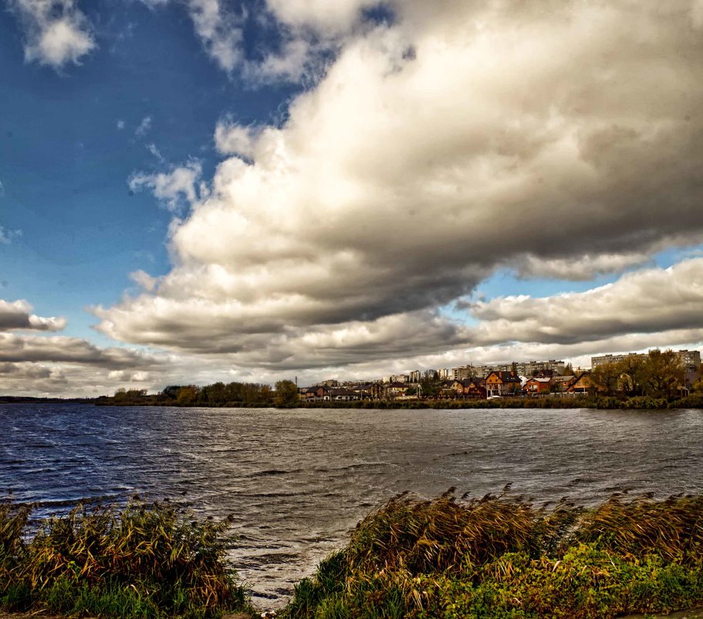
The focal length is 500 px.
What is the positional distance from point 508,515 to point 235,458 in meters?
36.0

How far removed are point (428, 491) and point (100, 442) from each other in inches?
2049

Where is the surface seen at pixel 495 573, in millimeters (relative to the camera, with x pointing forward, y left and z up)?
(9719, -2819, -5140)

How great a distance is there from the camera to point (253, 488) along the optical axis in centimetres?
2953

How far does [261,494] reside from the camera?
27578mm

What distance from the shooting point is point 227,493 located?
28.2m

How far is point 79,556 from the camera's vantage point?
10609mm

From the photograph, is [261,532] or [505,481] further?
[505,481]

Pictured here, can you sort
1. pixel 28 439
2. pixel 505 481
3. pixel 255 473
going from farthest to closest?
pixel 28 439
pixel 255 473
pixel 505 481

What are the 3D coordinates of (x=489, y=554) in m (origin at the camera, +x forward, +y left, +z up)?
(10.73, -2.98, -5.27)

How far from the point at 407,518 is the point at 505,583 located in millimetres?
3070

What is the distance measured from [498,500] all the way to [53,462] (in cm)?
4408

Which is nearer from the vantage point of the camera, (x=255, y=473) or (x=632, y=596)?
(x=632, y=596)

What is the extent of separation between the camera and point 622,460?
121 ft

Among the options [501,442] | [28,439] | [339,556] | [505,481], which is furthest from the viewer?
[28,439]

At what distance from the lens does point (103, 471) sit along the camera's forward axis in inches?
1524

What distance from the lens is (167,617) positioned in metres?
9.27

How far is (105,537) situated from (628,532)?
11.9 m

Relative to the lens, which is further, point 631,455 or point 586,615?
point 631,455

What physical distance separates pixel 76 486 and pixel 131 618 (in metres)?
27.3

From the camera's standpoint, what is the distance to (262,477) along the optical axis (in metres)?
33.6

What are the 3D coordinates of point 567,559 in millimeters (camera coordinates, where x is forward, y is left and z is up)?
(9875, -4288, -4962)

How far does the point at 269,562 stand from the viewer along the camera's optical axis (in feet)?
53.3
